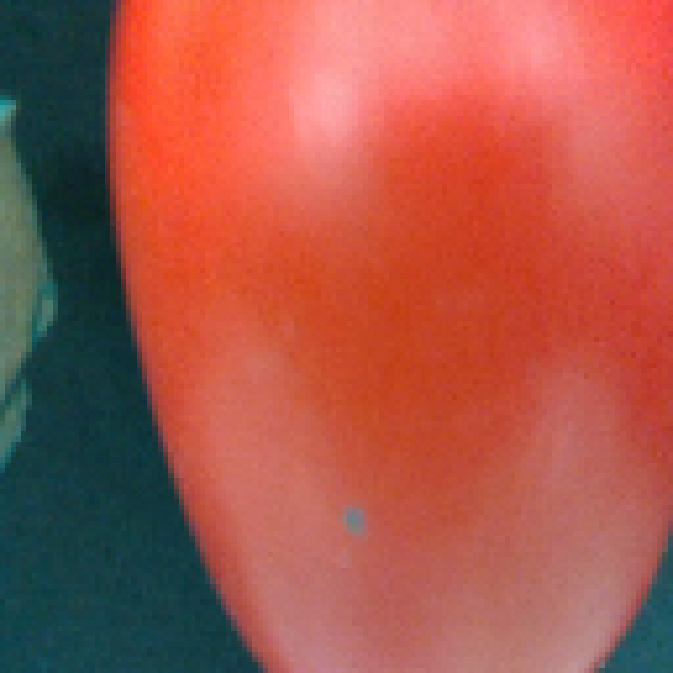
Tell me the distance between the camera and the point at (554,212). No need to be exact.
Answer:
0.04 meters
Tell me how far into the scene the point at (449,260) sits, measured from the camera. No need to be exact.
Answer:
0.04 meters
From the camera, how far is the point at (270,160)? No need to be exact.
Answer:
0.04 meters
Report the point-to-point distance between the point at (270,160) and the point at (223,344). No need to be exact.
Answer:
0.01 meters
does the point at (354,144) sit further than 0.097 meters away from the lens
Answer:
Nope
